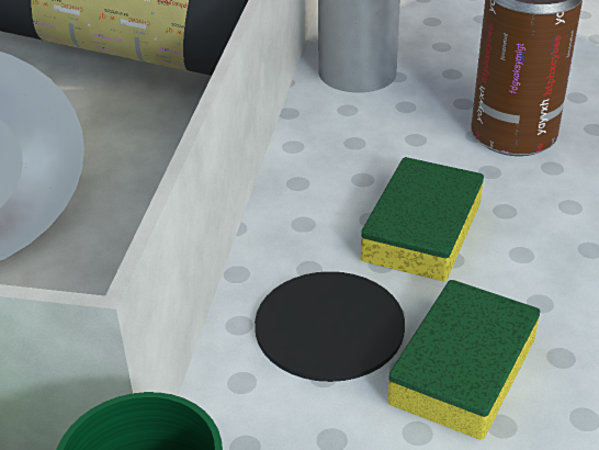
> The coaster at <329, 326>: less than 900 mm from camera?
yes
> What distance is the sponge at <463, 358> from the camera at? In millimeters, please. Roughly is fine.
537
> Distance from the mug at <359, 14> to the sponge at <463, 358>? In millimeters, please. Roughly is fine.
328
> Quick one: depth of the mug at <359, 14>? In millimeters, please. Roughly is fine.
762
